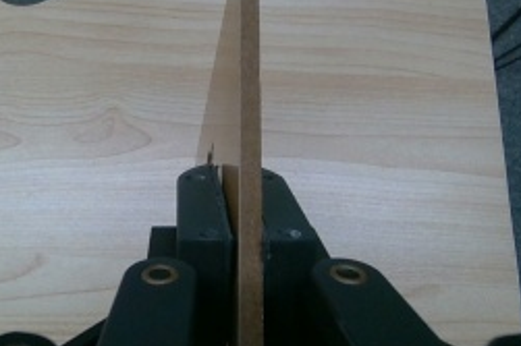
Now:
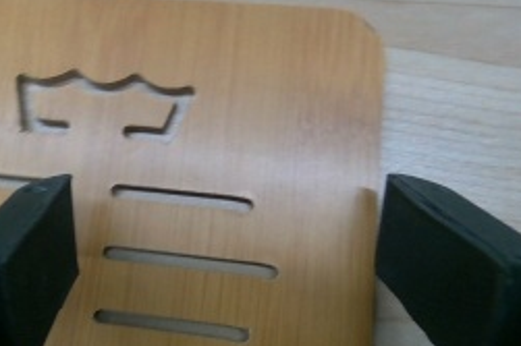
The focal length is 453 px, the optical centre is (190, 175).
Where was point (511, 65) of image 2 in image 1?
[402, 167]
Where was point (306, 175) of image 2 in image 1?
hidden
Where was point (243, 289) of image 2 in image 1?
hidden
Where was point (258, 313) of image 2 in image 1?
hidden
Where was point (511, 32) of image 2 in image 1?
[401, 149]
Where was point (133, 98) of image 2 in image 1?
hidden
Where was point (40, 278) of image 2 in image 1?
on the gripper
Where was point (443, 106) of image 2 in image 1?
[369, 191]
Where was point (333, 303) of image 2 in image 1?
hidden
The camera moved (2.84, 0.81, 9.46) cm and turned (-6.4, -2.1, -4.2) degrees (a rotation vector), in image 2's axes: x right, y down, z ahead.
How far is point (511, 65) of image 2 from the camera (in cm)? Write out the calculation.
In image 1: (402, 167)
Lens distortion: small
Without the rotation = (402, 167) rotated by (6.4, 2.1, 4.2) degrees = (426, 132)
Parallax in x = 426 - 511 = -85 px
Pixels from centre = 426 - 190 = 236 px
Depth = (focal length * move right - pixels from centre * move ahead) / parallax = (453 * 2.84 - 236 * 9.46) / (-85) = (1286.52 - 2232.56) / (-85) = -946.04 / (-85) = 11.1 cm
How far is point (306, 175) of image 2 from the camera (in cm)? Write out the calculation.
In image 1: hidden, so can't triangulate
Depth ~ 11.2 cm
